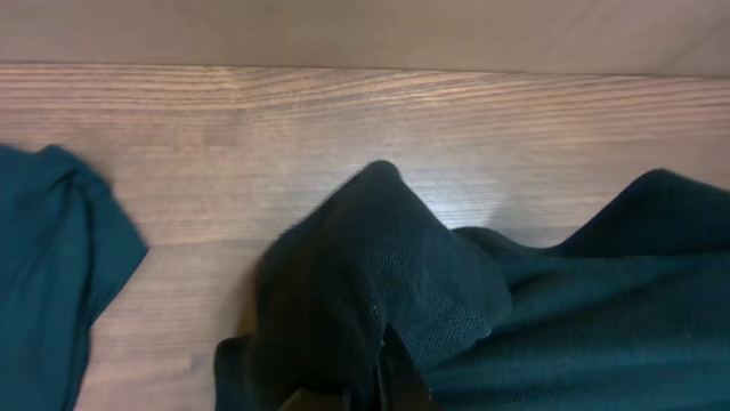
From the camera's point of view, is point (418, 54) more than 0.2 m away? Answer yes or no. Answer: yes
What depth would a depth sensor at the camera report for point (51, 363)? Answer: 0.256 m
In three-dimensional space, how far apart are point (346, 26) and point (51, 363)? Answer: 0.326 m
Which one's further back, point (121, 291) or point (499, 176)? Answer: point (499, 176)
